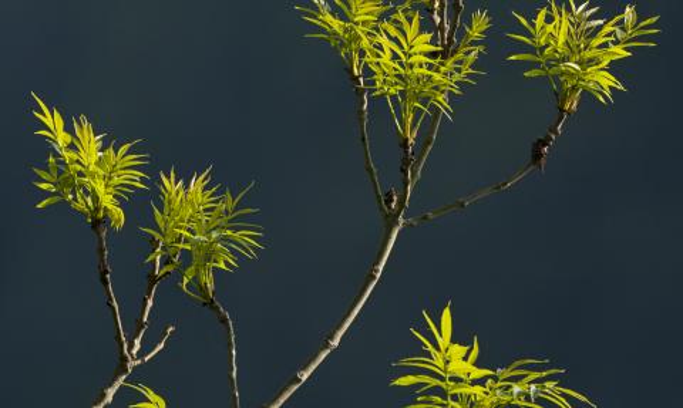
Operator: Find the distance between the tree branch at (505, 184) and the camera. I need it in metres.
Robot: 1.73 m
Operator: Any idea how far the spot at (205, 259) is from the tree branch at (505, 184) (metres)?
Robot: 0.33 m
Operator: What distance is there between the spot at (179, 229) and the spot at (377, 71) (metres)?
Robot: 0.30 m
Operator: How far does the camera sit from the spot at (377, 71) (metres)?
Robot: 1.69 m
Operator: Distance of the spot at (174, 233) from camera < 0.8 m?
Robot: no
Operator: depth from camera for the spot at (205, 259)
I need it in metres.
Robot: 1.73 m
